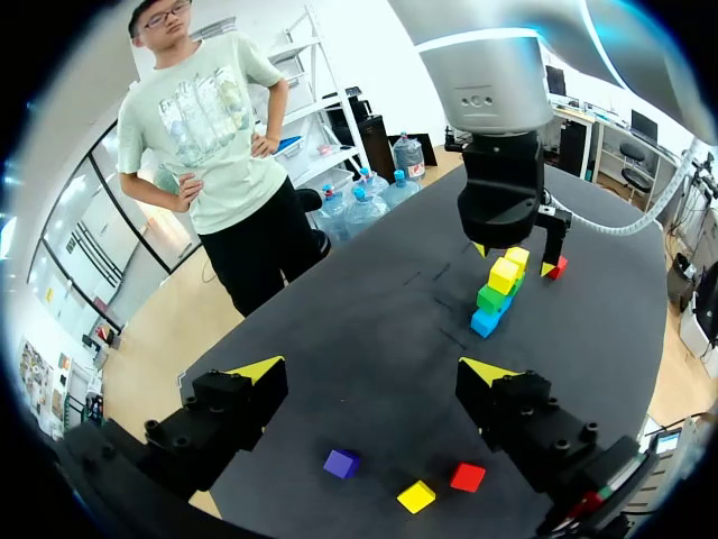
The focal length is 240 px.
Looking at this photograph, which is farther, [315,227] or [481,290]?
[315,227]

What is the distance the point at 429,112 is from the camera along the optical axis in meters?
2.151

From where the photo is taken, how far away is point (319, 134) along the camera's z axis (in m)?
1.699

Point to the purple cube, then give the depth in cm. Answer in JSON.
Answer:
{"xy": [340, 463], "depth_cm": 20.9}

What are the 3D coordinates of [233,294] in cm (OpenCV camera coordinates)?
(-44.6, 6.7, 67.9)

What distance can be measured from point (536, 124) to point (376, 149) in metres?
1.854

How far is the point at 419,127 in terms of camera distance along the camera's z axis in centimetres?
221.9

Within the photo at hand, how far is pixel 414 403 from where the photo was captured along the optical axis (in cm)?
26.8

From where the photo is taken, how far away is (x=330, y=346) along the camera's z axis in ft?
1.171

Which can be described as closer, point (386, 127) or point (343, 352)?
point (343, 352)

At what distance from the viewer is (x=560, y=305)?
283mm

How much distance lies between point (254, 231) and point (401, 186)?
38.19 inches

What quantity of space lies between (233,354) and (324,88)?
2.094m

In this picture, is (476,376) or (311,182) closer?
(476,376)

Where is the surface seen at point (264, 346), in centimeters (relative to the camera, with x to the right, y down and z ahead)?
(-19.4, 13.1, 38.7)

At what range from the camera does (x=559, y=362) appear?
0.233 meters

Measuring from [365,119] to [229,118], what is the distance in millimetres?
1532

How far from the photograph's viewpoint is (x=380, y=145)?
5.676 feet
